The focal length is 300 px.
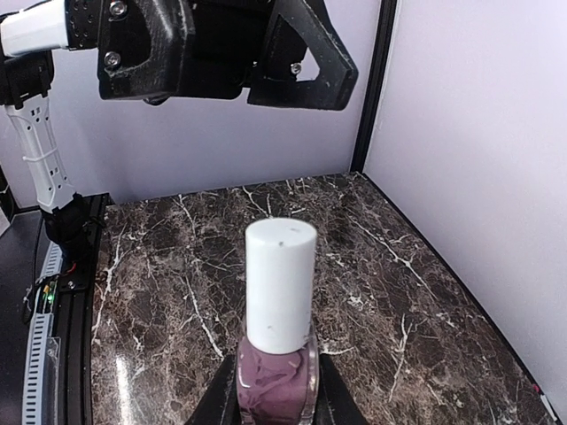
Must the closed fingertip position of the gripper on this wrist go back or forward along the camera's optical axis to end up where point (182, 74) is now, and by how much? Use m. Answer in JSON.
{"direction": "back", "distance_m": 0.028}

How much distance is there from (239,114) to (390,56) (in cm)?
42.9

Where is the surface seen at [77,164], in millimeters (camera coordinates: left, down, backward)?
(490, -121, -638)

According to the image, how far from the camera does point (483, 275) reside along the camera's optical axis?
0.521 meters

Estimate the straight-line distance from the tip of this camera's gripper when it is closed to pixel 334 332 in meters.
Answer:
0.409

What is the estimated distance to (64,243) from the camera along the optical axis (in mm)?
470

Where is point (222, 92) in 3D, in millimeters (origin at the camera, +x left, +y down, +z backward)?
(27, -62, -145)

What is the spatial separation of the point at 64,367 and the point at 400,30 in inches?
39.14

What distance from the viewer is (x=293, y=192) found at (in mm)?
763

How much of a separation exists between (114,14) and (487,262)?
0.675 meters

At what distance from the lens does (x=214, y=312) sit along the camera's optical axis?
0.478 m

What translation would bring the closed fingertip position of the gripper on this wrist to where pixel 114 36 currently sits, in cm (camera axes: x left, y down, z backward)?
(6.4, -12.2, -0.1)

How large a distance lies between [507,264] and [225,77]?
596 mm

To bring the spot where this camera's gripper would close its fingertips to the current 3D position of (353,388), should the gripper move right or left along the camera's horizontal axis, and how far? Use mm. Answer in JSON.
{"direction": "right", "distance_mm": 116}

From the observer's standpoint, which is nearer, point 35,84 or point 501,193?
point 35,84

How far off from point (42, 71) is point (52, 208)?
0.223 meters

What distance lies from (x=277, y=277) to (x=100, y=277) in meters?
0.564

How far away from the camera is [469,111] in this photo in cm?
50.4

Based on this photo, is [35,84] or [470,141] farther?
[470,141]

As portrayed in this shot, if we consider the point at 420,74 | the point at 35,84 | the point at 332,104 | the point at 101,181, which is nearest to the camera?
the point at 332,104

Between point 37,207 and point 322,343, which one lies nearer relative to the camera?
point 322,343

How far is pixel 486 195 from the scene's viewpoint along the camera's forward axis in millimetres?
500

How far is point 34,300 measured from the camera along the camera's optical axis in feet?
1.419

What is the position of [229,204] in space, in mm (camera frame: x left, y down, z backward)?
(107, -21, -711)

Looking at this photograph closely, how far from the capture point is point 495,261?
1.608ft

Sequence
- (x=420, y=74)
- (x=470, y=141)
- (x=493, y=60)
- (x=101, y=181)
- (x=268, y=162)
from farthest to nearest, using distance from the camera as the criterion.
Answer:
(x=268, y=162) → (x=101, y=181) → (x=420, y=74) → (x=470, y=141) → (x=493, y=60)

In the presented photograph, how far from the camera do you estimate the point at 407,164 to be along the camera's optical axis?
2.361ft
